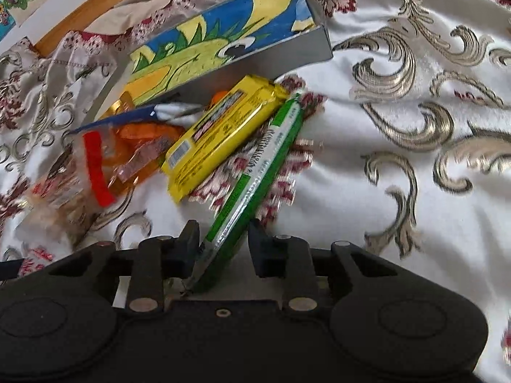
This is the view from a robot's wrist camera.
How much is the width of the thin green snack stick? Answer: Around 0.7in.
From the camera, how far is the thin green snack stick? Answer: Around 5.3in.
